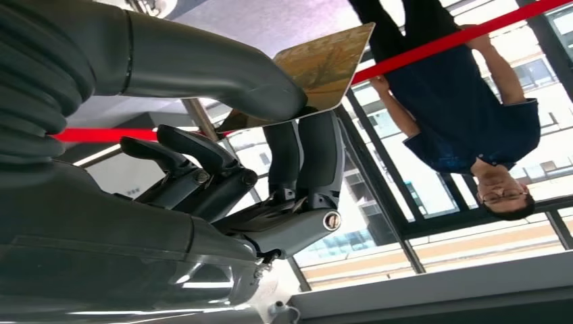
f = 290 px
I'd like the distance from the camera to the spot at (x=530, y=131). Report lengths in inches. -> 43.4 inches
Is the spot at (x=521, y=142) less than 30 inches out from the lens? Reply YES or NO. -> NO
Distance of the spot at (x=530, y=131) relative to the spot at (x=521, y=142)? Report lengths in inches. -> 2.1 inches
